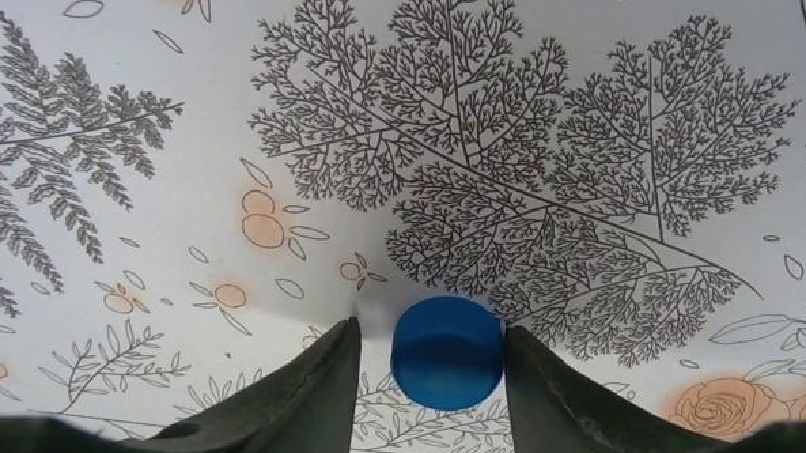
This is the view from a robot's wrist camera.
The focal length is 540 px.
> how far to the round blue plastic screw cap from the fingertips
0.4 inches
